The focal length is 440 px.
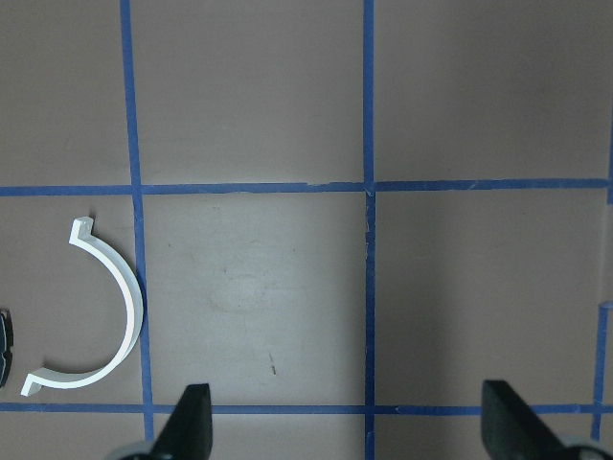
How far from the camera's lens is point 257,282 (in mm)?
465

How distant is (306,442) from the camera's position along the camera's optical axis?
1.592 feet

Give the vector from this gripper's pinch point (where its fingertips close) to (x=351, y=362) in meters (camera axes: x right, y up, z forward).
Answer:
(0.033, -0.082, 0.313)

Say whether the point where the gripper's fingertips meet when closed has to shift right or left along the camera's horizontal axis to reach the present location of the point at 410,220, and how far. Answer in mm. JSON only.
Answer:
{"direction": "right", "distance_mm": 91}

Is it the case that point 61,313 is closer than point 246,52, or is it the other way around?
point 246,52

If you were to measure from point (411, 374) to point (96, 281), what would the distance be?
34.8cm

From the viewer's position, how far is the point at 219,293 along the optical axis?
1.535 ft

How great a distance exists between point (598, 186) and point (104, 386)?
557 mm

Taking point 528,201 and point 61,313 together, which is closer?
point 528,201

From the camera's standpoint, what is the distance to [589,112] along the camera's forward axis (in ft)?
1.427

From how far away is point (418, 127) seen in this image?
1.449 feet

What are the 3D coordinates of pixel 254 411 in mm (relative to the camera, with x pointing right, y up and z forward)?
(-59, -195, 483)

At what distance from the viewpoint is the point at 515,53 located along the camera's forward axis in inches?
16.95

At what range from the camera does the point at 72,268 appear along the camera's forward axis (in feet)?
1.540

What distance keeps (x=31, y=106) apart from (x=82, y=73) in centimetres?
6.4

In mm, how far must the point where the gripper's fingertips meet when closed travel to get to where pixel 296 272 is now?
304

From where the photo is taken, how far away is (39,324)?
1.569 ft

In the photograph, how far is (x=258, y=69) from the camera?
43.9 cm

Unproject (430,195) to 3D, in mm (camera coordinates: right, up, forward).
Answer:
(123, 36, 449)

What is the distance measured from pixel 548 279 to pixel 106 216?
1.511 feet

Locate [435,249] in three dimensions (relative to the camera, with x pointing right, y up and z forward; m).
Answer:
(0.129, -0.018, 0.456)

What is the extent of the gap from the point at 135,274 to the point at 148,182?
9.8 centimetres

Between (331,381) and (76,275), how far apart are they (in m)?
0.294

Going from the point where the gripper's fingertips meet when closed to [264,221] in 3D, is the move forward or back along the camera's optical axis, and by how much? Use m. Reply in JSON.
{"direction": "forward", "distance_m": 0.297}
